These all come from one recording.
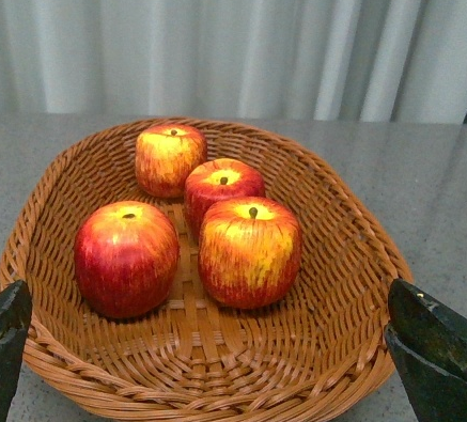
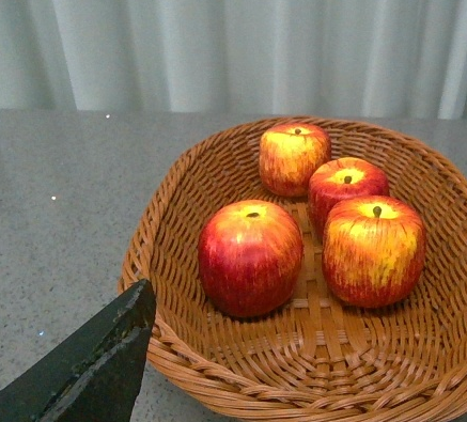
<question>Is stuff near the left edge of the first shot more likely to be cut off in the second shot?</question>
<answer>no</answer>
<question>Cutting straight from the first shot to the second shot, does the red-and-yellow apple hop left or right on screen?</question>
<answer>right</answer>
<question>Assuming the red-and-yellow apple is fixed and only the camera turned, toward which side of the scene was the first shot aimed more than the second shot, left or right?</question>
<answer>right</answer>
